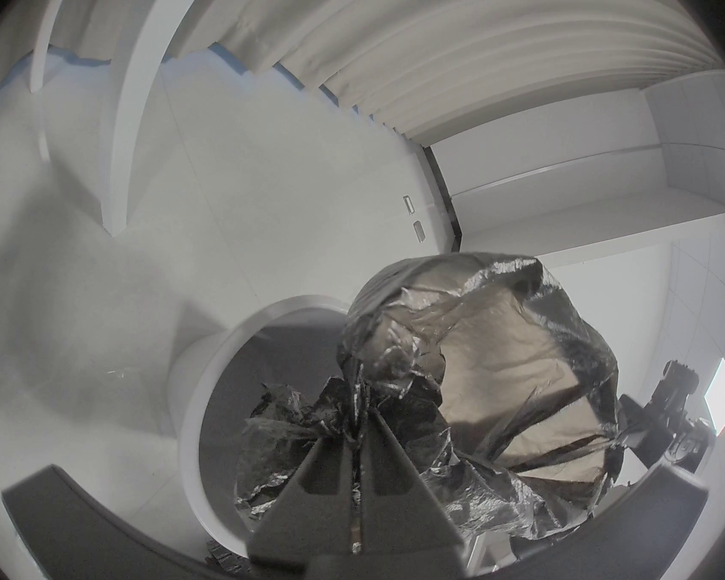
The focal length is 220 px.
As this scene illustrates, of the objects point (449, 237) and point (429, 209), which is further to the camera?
point (449, 237)

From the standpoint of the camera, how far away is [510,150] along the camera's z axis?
1.873 meters

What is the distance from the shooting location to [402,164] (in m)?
1.354

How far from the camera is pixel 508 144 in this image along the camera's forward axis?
1857mm

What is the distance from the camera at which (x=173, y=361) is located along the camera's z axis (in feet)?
0.799

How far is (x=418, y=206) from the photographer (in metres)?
1.406

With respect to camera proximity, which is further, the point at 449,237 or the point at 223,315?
the point at 449,237

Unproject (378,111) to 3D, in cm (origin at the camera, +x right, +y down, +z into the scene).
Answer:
(10.5, -100.3, 103.0)

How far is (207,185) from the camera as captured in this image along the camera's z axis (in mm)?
327

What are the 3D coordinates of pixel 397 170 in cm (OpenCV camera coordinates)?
(21.9, -72.2, 123.6)

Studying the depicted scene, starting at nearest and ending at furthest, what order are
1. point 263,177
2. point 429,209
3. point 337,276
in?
point 263,177
point 337,276
point 429,209

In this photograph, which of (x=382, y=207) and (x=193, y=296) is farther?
(x=382, y=207)

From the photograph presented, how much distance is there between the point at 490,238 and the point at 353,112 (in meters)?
1.724

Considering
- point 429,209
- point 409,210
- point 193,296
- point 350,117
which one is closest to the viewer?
point 193,296

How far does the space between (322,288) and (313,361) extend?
273mm

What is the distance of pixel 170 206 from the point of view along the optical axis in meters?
0.269

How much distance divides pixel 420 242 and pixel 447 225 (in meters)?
1.197

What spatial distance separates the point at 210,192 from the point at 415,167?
5.653 ft

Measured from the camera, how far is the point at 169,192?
0.268 metres

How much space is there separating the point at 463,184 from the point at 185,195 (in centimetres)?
266.4

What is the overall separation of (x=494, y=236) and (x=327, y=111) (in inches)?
75.39

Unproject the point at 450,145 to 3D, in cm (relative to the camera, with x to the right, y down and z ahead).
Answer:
(100.1, -161.9, 212.9)

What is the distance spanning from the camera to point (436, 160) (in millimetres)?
2272
